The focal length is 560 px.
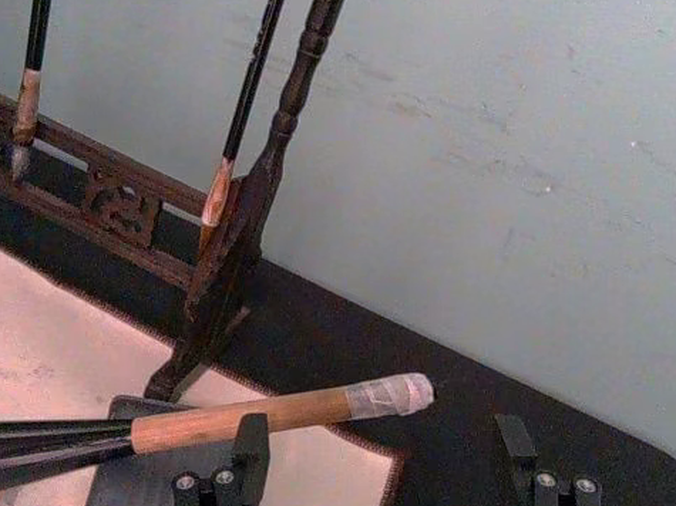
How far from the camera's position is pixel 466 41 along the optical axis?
0.39 metres

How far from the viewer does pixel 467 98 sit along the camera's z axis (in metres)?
0.40

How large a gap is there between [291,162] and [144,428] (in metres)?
0.29

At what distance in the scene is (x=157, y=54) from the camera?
46.4 centimetres

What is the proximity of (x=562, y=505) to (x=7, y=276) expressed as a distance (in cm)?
34.6

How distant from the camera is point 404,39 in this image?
0.40 meters

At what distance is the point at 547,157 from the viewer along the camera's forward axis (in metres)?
0.40

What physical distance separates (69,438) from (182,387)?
4.40 inches

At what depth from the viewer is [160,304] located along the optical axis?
1.241 ft

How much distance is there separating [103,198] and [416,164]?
0.736ft

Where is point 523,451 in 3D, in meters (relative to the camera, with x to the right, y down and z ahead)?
(0.048, 0.052, 0.144)

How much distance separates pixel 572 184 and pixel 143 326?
0.31 metres

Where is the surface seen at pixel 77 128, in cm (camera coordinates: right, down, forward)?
(-23.5, -11.3, 51.2)

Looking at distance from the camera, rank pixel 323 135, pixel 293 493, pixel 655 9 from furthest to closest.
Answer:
1. pixel 323 135
2. pixel 655 9
3. pixel 293 493

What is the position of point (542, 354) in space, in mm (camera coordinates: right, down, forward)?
(168, 83, 452)

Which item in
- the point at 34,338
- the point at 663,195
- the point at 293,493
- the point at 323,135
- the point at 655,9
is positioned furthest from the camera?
the point at 323,135

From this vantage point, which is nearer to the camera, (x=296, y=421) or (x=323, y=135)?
(x=296, y=421)

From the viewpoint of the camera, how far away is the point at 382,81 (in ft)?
1.37

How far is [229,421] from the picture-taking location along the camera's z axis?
21.5 cm

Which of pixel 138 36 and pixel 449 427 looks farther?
pixel 138 36

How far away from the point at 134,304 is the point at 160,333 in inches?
1.16

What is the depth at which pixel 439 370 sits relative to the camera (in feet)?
1.41

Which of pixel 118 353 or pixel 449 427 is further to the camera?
pixel 449 427
